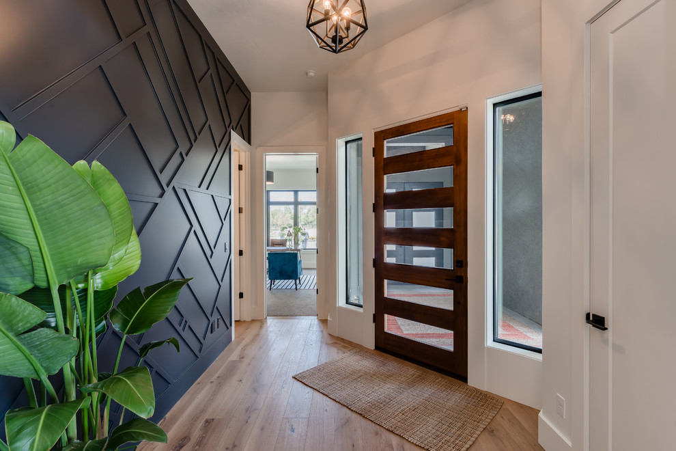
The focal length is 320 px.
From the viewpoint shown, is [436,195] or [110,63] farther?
[436,195]

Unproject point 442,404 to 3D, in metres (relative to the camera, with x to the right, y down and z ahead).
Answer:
(0.72, 1.24, 2.20)

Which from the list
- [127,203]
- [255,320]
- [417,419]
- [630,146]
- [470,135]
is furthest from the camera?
[255,320]

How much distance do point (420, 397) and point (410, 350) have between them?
0.62 meters

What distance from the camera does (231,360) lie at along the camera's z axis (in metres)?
2.96

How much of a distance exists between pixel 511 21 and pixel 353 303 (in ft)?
9.25

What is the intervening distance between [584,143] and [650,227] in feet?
1.66

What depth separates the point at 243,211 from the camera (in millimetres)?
4113

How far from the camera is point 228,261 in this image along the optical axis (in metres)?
3.36

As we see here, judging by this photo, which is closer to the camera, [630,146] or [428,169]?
[630,146]

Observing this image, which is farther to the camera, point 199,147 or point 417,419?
point 199,147

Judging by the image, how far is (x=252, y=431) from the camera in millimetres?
1926

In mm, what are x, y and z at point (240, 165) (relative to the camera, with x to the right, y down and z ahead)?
(-1257, -781, 4086)

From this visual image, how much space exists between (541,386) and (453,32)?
2649mm

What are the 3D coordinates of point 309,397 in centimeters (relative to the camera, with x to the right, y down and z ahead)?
(-21, 126, 231)

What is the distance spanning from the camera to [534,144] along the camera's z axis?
220 cm

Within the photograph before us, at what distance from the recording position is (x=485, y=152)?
7.80 ft

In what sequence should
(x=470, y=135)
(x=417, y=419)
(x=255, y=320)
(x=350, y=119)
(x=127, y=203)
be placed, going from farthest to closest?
(x=255, y=320)
(x=350, y=119)
(x=470, y=135)
(x=417, y=419)
(x=127, y=203)

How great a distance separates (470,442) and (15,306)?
6.99 feet

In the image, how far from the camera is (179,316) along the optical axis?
234 cm

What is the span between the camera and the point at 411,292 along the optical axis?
290cm

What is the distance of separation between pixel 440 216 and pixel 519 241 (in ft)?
2.03

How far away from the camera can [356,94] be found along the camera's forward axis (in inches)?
131
